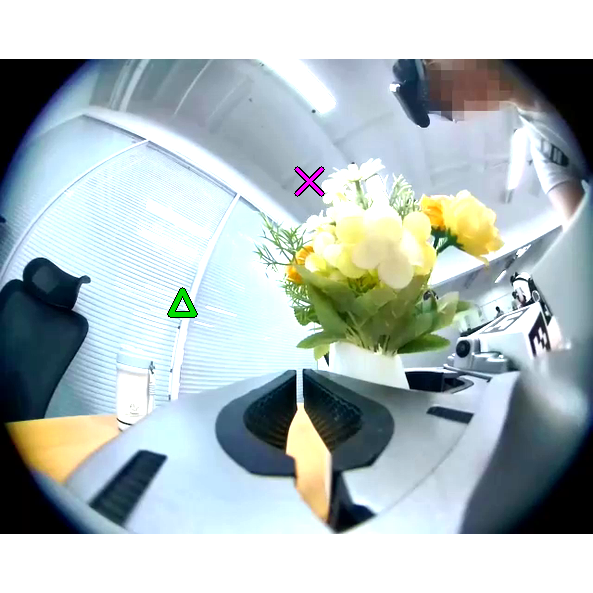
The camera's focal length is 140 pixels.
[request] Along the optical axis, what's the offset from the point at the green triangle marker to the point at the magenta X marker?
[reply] Roughly 144.7cm
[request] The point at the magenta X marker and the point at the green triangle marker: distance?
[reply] Roughly 261.4cm
